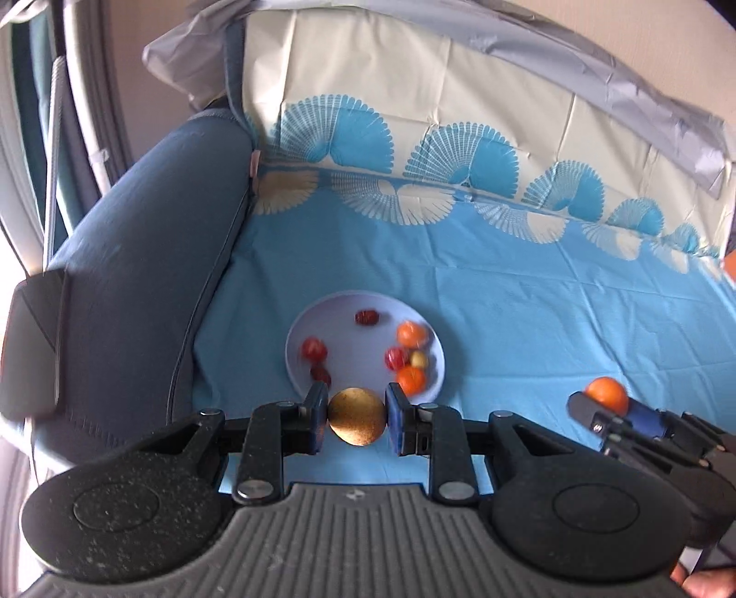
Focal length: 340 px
the spot at (241, 196) vs the spot at (236, 347) depth delta ... 17 cm
the spot at (300, 277) z distance from camera ... 51 cm
the spot at (248, 154)/the spot at (222, 208) farther from lens ... the spot at (248, 154)
Euclidean the spot at (222, 208)–the spot at (543, 93) ... 70 cm
range to the spot at (543, 93) ... 56 cm
the spot at (329, 244) observed depth ... 58 cm
